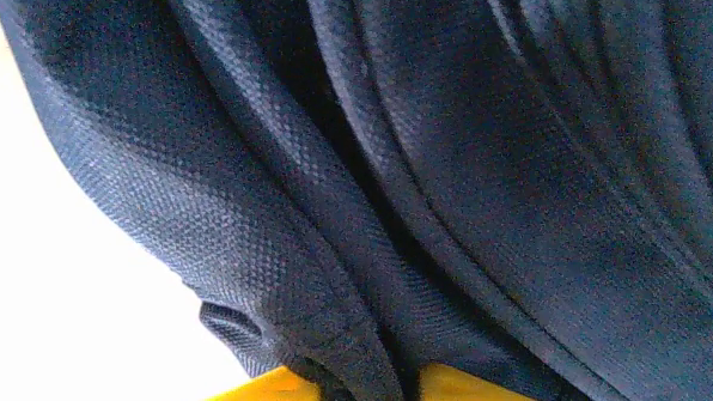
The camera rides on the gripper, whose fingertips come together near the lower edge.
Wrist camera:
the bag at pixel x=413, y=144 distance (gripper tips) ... 2 inches
